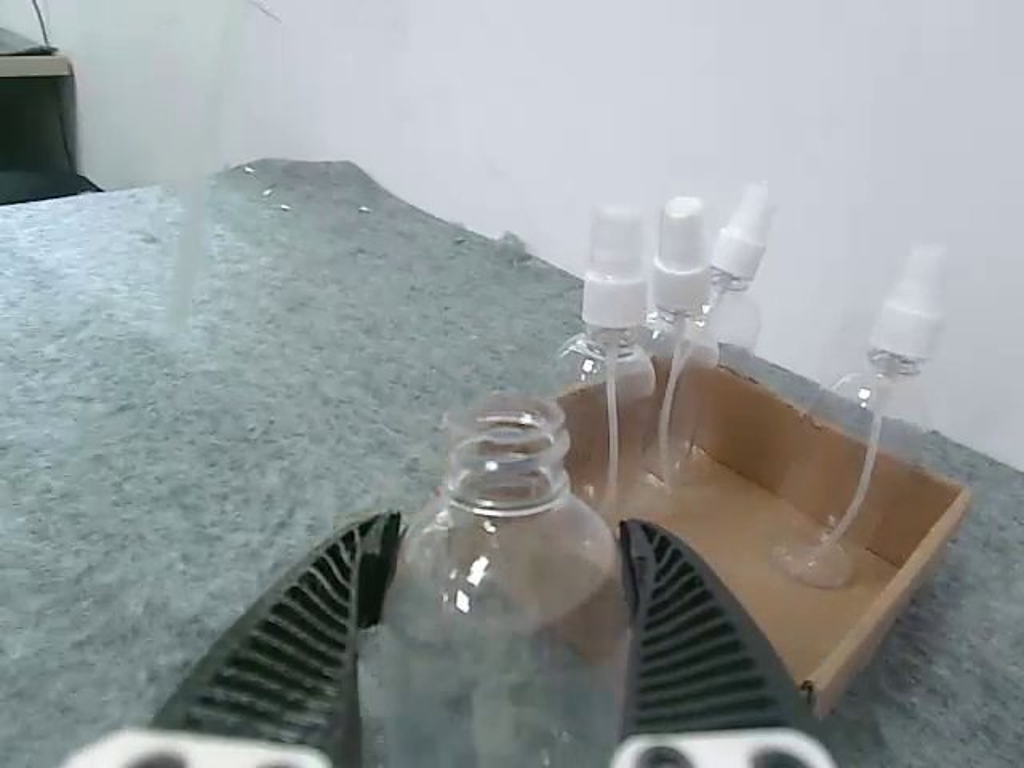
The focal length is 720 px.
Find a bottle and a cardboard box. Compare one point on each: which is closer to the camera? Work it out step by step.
Bottle: pixel (503, 631), depth ≈ 10.9 cm
Cardboard box: pixel (748, 495), depth ≈ 35.7 cm
Depths: 10.9 < 35.7
Closer to the camera: bottle
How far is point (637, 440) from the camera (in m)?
0.329
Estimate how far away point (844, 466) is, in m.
0.330
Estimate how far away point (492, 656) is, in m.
0.108
